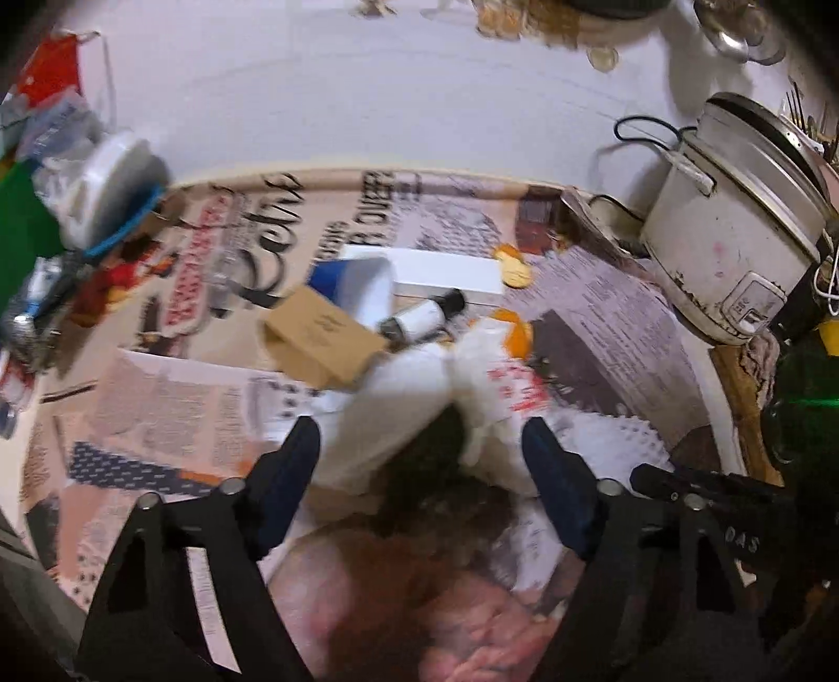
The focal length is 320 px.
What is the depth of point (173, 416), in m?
0.207
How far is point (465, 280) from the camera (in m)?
0.298
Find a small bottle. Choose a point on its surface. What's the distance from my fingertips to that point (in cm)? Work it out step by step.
Where the fingertips would meet: pixel (419, 423), depth ≈ 13.1 cm
Small bottle: pixel (412, 325), depth ≈ 25.2 cm
Forward = object depth - fingertip depth = 25.2 - 13.1 = 12.1 cm
Right of the fingertips ≈ -0.6 cm
Down from the fingertips ≈ -4.5 cm
Distance = sqrt(forward^2 + right^2 + down^2) = sqrt(12.1^2 + (-0.6)^2 + (-4.5)^2) = 12.9 cm
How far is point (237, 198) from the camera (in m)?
0.399
